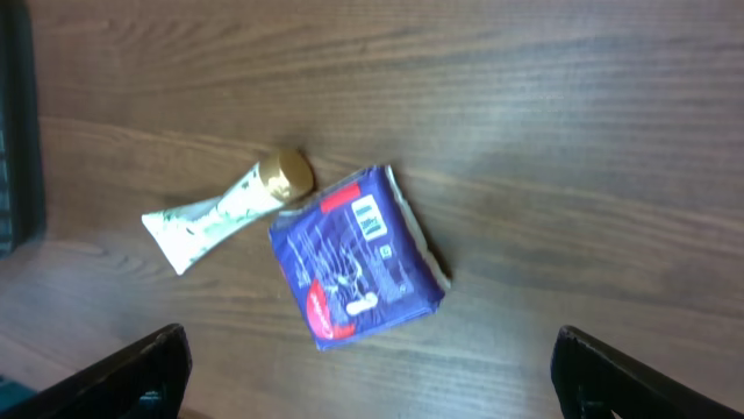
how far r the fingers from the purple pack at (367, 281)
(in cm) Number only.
21.8
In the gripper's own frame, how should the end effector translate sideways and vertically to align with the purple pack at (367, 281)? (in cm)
left by 0.2 / down by 11.3
